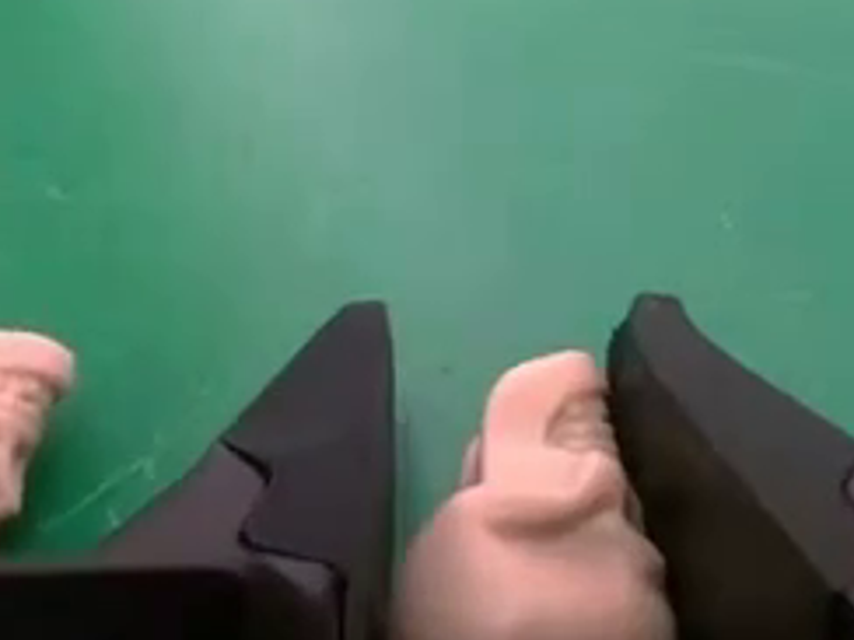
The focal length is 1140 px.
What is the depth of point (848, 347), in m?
0.111
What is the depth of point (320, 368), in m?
0.089
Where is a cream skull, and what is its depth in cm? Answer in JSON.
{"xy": [533, 631], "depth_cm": 7.7}
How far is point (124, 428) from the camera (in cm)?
11.4
